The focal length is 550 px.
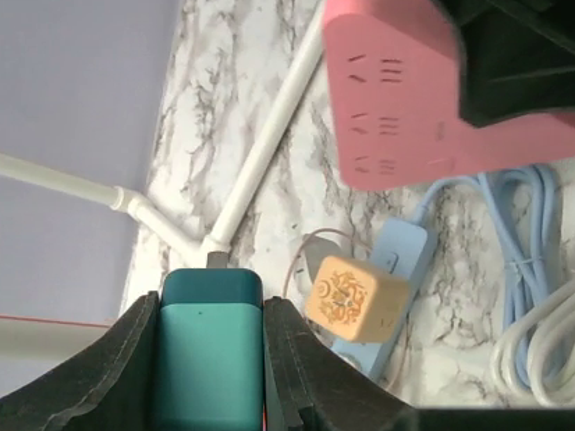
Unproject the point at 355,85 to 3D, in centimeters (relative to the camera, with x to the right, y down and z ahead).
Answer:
(3.0, -5.7, 24.7)

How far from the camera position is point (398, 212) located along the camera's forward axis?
0.52 meters

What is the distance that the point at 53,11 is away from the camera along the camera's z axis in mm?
678

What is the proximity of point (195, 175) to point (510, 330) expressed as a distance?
1.545 ft

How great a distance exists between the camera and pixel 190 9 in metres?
0.80

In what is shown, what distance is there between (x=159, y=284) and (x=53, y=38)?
1.129 feet

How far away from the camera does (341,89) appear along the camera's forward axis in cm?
25.2

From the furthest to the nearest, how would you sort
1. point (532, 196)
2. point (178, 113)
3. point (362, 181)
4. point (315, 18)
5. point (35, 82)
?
point (178, 113), point (35, 82), point (315, 18), point (532, 196), point (362, 181)

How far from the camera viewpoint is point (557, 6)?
158mm

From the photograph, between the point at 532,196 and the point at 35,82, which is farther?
the point at 35,82

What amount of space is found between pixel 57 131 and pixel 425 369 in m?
0.53

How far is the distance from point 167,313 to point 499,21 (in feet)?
0.46

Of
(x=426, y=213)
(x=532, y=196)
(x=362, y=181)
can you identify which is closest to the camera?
(x=362, y=181)

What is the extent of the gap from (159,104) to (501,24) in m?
0.68

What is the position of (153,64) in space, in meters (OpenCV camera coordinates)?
(-0.197, -0.221, 0.796)

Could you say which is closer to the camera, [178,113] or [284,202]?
[284,202]

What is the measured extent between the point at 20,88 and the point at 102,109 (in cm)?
11.4

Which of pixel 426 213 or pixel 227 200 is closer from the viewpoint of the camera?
pixel 426 213

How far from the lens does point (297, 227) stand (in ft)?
1.93

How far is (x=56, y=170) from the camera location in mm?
664

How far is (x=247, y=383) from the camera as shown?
0.398ft

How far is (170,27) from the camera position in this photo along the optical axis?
0.82 m

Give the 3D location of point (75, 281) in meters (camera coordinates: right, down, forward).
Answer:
(-0.288, 0.090, 0.717)
